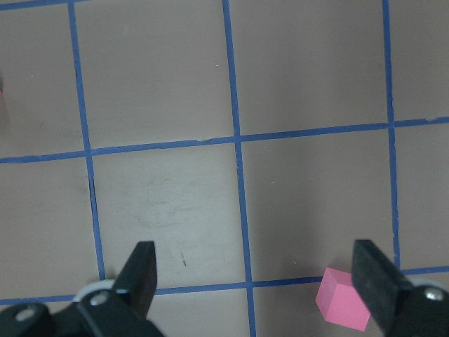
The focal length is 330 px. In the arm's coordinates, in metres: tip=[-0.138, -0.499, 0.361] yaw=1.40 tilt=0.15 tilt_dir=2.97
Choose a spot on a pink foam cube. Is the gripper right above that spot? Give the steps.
Pink foam cube: at (342, 307)
Spot straight below the gripper: (243, 178)
Gap right in the image ≈ 0.139 m
Gap up in the image ≈ -0.183 m
Image right, in the arm's axes = (cos(yaw), sin(yaw)) = (cos(1.40), sin(1.40)) = (0.170, 0.985)
Image up, in the arm's axes = (-sin(yaw), cos(yaw)) = (-0.985, 0.170)
Move = gap right * image right + gap up * image up = 0.139 * (0.170, 0.985) + (-0.183) * (-0.985, 0.170) = (0.204, 0.106) m
New position = tip + move = (-0.138, -0.499) + (0.204, 0.106) = (0.066, -0.393) m
Length of the move = sqrt(0.204^2 + 0.106^2) = 0.230 m
Lined up (within 0.02 m)? 0.230 >= 0.02, so no
